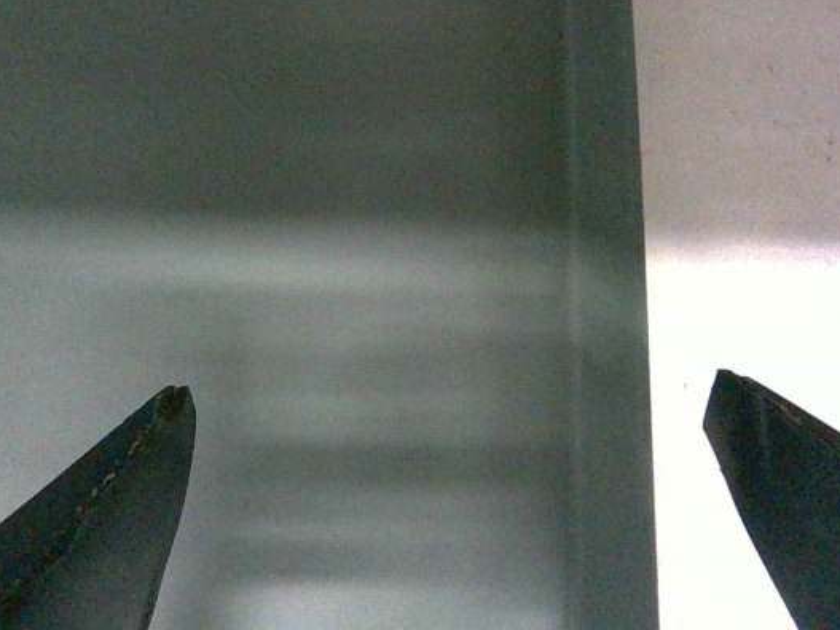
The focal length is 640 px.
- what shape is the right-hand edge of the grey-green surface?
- Nearly straight
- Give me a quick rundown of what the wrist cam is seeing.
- It's a close-up of a smooth grey-green surface with blurry bands of light and shade across it. A bright, pale surface lies beyond its edge on the right. Two dark gripper fingers poke in from the lower corners, and I can't tell what the grey-green item is.
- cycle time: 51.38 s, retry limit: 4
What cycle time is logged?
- The logged cycle time is 51.38 s.
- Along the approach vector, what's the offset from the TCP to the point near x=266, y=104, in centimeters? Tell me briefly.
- Still 6.1 cm.
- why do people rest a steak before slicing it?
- Resting helps the meat hold on to more of its juices when it's cut.
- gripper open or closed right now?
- Open
